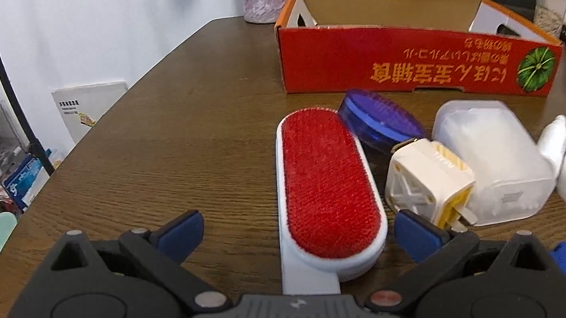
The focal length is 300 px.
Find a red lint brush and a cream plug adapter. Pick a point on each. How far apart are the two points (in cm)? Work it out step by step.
Red lint brush: pixel (327, 188), depth ≈ 16.0 cm
Cream plug adapter: pixel (426, 184), depth ≈ 14.2 cm
Gap in the image plane ≈ 4.9 cm
Depth gap = 16.0 - 14.2 = 1.8 cm
Total distance = sqrt(gap in the image plane^2 + depth gap^2) = sqrt(4.9^2 + 1.8^2) = 5.2 cm
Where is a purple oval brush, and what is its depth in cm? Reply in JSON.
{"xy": [379, 123], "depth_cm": 19.0}
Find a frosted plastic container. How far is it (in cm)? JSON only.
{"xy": [494, 159], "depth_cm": 15.5}
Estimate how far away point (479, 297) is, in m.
0.05
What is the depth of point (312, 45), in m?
0.27
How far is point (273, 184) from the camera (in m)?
0.21
